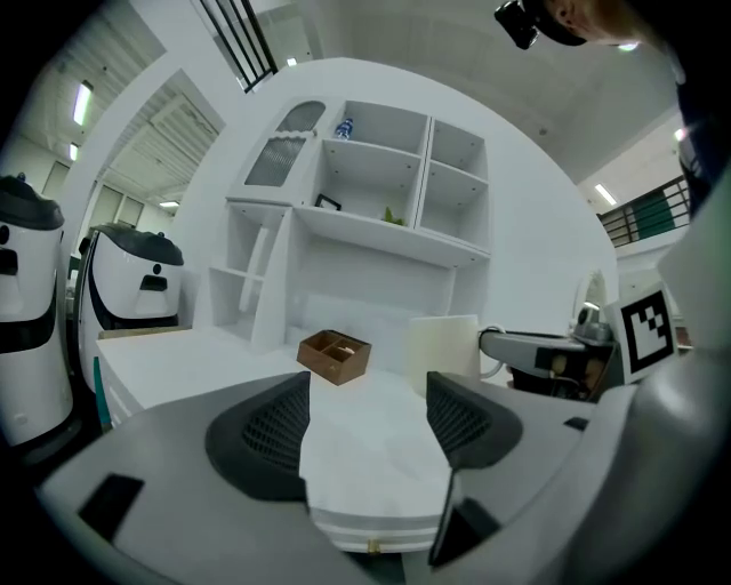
Pixel 314,371 or pixel 426,338, which one's closer? Return JSON. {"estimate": "pixel 426,338"}
Of the two, pixel 491,203 and pixel 387,368, which one is farther back? Return JSON. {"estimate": "pixel 387,368"}
How much farther away does pixel 505,166 sit than pixel 310,213, in inches? Return JSON. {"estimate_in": 9.3}
Along the viewing direction, how far away is pixel 418,178, in inches? Return JSON. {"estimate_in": 20.9}
